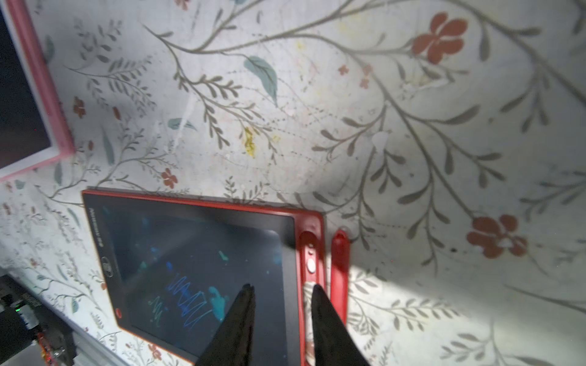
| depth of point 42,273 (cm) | 28.0 |
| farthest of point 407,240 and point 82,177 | point 82,177 |
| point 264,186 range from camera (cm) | 11.7 |
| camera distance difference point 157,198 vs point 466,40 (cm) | 7.8 |
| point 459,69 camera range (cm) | 7.5 |
